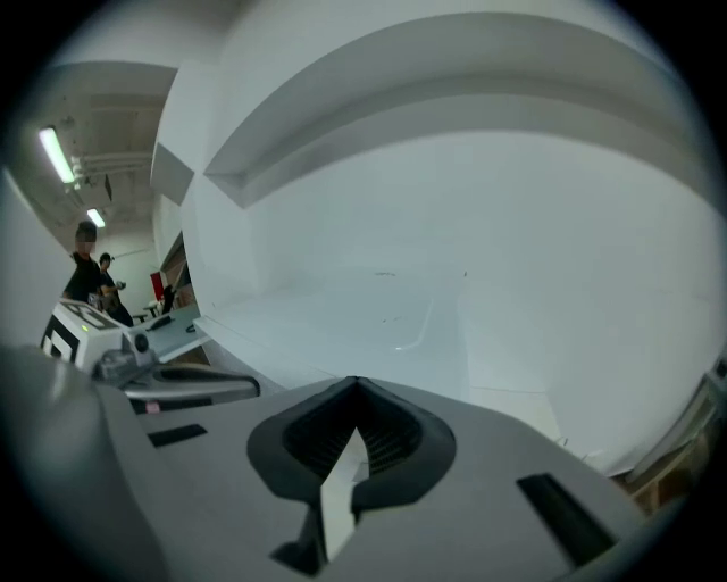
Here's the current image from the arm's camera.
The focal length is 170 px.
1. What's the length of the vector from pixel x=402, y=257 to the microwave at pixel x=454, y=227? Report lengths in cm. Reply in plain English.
The real-world distance between pixel x=402, y=257 and the microwave at pixel x=454, y=227 is approximately 12 cm.
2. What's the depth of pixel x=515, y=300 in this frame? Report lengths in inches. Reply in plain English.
Along the camera's viewing axis, pixel x=515, y=300 is 11 in out.
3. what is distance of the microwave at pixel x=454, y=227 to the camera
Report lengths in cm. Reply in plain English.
The microwave at pixel x=454, y=227 lies at roughly 30 cm from the camera.
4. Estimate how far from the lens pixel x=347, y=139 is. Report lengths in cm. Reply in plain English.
The camera sees pixel x=347, y=139 at a depth of 33 cm.
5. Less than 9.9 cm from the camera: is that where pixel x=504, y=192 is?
No.
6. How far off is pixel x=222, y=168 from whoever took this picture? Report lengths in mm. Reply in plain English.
From the viewpoint of this photo, pixel x=222, y=168 is 440 mm away.
